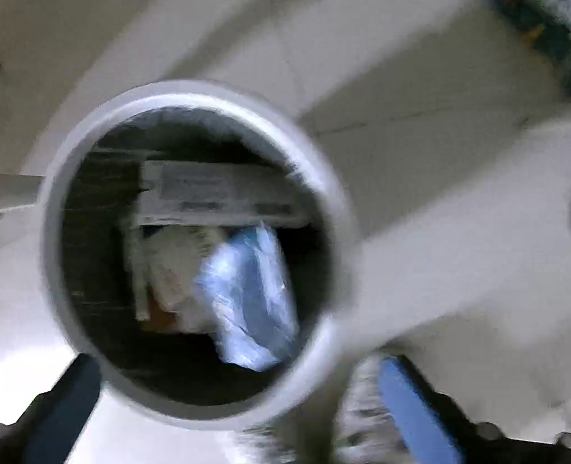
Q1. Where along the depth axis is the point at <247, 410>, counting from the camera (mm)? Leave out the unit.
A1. 212

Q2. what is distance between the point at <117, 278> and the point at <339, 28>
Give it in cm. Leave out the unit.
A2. 42.6

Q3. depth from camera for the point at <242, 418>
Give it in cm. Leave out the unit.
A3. 21.2

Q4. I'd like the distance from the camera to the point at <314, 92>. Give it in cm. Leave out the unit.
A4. 43.6

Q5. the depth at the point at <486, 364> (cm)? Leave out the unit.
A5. 43.5

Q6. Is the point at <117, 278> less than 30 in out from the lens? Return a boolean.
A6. True

